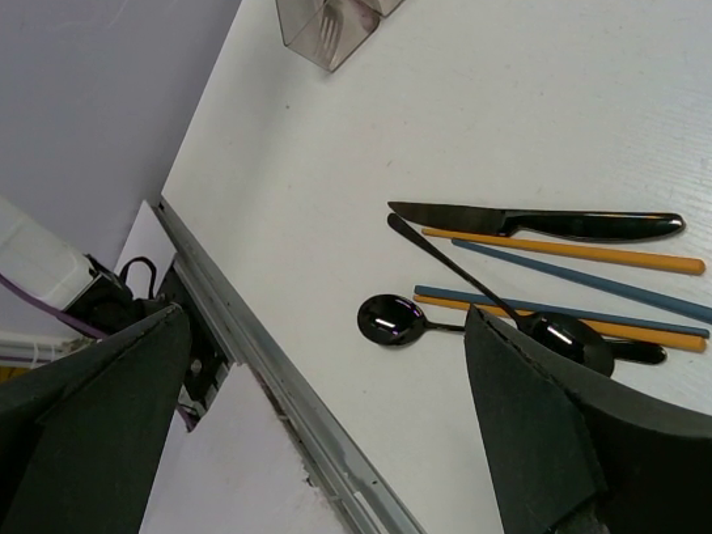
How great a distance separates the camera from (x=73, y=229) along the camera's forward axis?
81.0cm

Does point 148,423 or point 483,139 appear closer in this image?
point 148,423

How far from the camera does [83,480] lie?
89 millimetres

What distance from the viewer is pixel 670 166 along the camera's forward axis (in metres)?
0.280

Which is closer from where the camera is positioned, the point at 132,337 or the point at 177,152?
the point at 132,337

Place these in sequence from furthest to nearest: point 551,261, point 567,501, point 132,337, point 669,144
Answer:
point 551,261 > point 669,144 > point 132,337 > point 567,501

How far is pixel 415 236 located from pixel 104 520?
32.6cm

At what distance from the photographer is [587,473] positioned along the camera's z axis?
0.075 m

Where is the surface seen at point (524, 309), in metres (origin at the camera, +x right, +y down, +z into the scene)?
(0.105, 0.027, 0.322)

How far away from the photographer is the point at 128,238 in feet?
2.796

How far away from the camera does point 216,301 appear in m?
0.613

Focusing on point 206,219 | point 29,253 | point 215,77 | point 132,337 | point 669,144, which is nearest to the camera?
point 132,337

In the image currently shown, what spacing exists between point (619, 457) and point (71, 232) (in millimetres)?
894

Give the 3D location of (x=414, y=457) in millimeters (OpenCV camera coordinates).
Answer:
(41, 134, 362)

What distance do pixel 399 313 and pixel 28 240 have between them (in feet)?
1.194

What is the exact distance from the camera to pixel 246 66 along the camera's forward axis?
2.237 ft

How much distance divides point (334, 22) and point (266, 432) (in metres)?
0.392

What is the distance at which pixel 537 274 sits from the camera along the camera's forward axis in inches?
12.75

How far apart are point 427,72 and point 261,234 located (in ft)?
0.820

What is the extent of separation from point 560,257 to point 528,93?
121 mm

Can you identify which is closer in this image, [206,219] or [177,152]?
[206,219]

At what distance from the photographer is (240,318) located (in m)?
0.567

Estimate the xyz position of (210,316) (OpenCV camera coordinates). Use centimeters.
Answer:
(-17.4, 5.8, 60.8)
